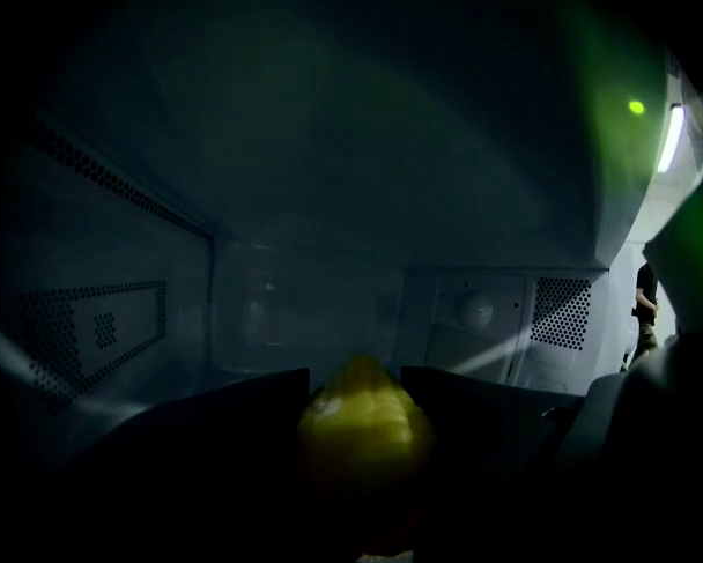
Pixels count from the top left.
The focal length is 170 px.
Okay, the spot at (231, 328) versus the spot at (340, 358): which one's closer to the camera? spot at (231, 328)
Okay, the spot at (315, 310) versus the spot at (401, 280): which one's closer to the camera? spot at (315, 310)
Okay, the spot at (491, 266) versus the spot at (264, 310): which one's closer to the camera? spot at (491, 266)
Are the camera and the spot at (261, 347) separated by more than 0.4 m? True or false? False.
